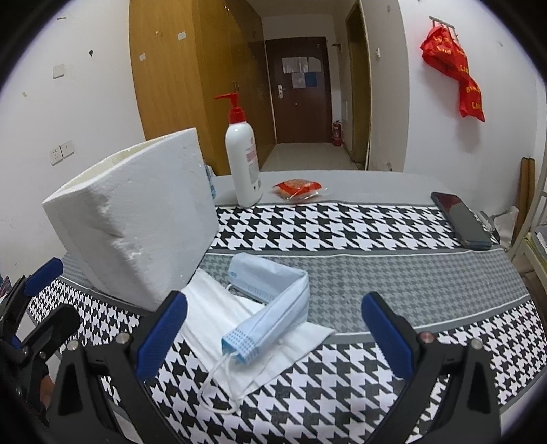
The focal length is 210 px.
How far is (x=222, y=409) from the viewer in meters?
0.12

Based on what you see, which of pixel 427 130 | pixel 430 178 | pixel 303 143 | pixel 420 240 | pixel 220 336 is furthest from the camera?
pixel 303 143

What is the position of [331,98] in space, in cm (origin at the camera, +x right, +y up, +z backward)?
(98.8, 232.2, -299.2)

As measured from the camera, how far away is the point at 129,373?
0.148 ft

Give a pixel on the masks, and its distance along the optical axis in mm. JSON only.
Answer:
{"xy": [267, 307], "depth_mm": 146}

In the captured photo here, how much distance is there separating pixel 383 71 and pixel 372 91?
0.35 meters

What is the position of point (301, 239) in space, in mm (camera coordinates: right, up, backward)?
(38, -9, -286)

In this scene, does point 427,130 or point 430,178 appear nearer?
point 430,178

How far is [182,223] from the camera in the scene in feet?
0.74

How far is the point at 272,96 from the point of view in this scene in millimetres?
3133

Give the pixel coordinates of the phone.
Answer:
(460, 220)

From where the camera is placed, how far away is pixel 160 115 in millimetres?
1206

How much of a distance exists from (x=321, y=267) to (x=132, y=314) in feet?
0.80

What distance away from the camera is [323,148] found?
3242mm

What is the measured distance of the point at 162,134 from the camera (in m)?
1.30

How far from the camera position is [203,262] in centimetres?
26.8

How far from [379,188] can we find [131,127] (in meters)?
1.65

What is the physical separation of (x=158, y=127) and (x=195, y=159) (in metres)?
1.46

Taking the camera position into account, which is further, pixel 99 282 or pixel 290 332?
pixel 99 282
